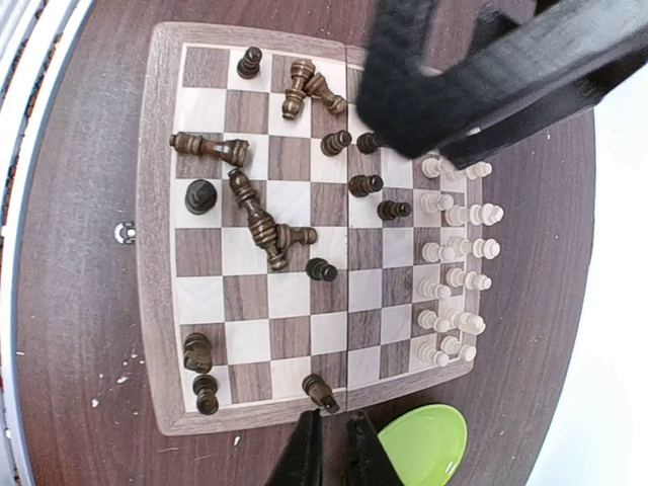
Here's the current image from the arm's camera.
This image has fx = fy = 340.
- Along the viewing direction, how far away is the surface at x=218, y=297? A rough figure will do. Tell me briefly.
- Roughly 0.21 m.
- How far away from the viewer does the surface at x=486, y=230 sit? A rough figure will do. Answer in a sentence.
- It's about 0.34 m away.
- Camera-to-surface at x=537, y=85 range? A rough figure will do. Answer in a sentence.
- The depth is 0.04 m.
- Kindly provide the distance between the surface at x=395, y=370 and the surface at x=80, y=36. A rough figure will do. Tell me briefly.
- approx 0.36 m
